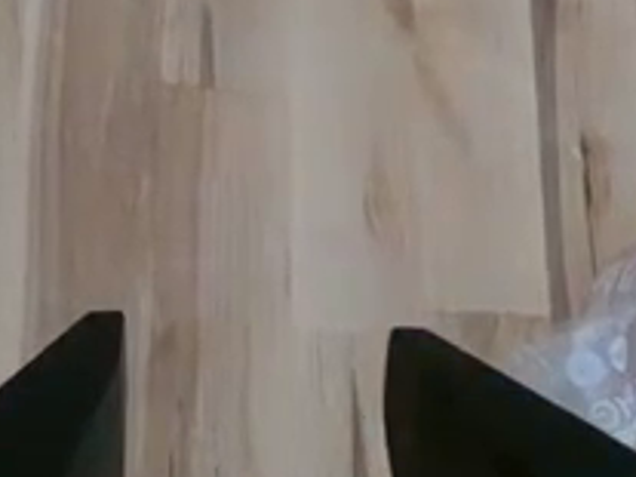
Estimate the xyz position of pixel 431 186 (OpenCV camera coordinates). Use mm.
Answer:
(36, -18, 337)

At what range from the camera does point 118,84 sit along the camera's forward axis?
30.4 cm

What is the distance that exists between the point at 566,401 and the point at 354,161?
0.340 ft

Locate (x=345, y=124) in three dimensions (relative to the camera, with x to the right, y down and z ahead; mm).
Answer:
(8, -38, 330)

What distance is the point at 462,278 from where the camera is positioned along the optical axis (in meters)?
0.334

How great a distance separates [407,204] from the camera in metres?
0.332

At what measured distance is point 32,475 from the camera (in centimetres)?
6.7

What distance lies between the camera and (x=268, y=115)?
1.052ft

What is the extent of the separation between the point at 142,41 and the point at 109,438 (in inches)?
9.48

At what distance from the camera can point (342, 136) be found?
12.93 inches

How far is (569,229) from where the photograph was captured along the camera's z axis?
1.156 feet

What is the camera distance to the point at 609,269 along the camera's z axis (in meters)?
0.355

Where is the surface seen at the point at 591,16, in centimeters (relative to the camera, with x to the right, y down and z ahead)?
(9.7, -8.1, 37.4)

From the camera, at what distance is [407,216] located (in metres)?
0.331

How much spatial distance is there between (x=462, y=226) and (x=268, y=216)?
2.64 inches

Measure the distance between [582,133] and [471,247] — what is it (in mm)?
62
